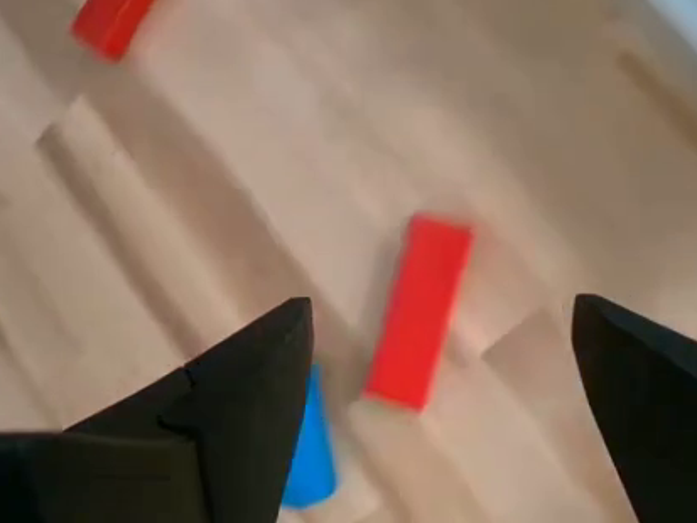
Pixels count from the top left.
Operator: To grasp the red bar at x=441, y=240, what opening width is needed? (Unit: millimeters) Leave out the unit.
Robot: 28
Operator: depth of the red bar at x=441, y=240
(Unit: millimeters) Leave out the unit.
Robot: 254
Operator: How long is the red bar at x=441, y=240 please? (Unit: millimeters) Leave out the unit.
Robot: 88
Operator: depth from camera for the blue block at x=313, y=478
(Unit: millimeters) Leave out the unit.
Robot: 256
